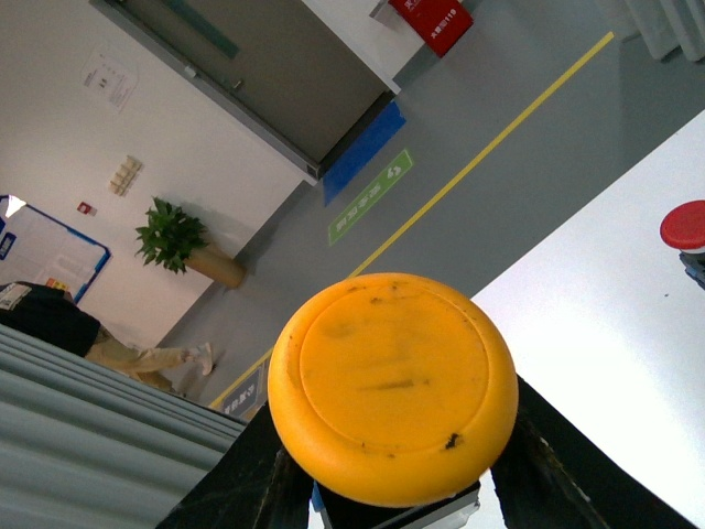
Question: How far away does point column 476, row 363 sit from the point where this was shot? Use mm. Format: JSON
Answer: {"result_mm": 69}

Question: How far is point column 378, row 419 from where the picture was taken? Use mm. Format: JSON
Answer: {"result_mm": 64}

Question: Does point column 414, row 500 lie farther from the camera than point column 522, row 290? Format: JSON
Answer: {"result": false}

Question: How far is point column 378, row 419 away from point column 459, row 424? Use mm. Format: JSON
Answer: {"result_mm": 12}

Question: Depth check: which is nearer the camera, point column 589, row 225 or point column 507, row 462? Format: JSON
Answer: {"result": "point column 507, row 462"}

Question: How far from the camera would you say point column 459, row 424 is? Use mm. Format: JSON
Answer: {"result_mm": 63}

Question: Determine the distance from point column 589, row 225 to point column 476, row 363. Use mm. Format: JSON
Answer: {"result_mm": 434}

